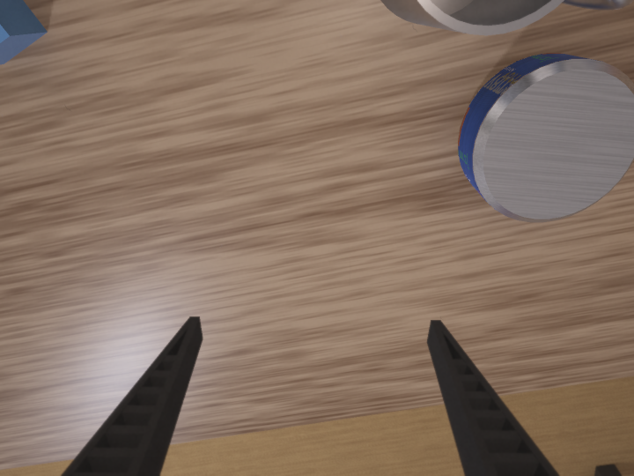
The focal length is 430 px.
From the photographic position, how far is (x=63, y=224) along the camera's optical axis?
0.275 metres

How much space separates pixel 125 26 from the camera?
221mm

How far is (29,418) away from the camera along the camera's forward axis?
360 millimetres

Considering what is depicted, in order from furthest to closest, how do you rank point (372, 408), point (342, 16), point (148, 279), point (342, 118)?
point (372, 408) > point (148, 279) > point (342, 118) > point (342, 16)

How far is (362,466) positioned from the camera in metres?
1.544

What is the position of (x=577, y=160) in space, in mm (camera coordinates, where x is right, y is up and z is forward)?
(133, 39, 220)

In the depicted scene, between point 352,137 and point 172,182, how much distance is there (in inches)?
4.40

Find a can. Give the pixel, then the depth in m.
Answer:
(549, 136), 0.214 m

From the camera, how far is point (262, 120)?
0.244 meters

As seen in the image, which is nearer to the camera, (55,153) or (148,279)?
(55,153)

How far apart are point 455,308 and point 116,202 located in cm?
23.8

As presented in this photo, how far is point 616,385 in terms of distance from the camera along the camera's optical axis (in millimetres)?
1358

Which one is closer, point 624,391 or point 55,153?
point 55,153

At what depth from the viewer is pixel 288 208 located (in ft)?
0.887

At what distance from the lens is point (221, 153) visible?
253 mm

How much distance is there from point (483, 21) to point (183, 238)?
0.678 ft

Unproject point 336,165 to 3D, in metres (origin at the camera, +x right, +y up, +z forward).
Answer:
(0.012, 0.043, 0.257)

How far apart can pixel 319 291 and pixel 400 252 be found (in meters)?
0.062
